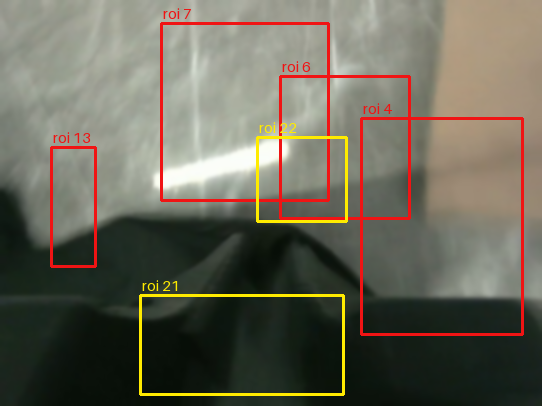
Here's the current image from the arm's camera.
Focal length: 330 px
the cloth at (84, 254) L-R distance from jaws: left 199 mm
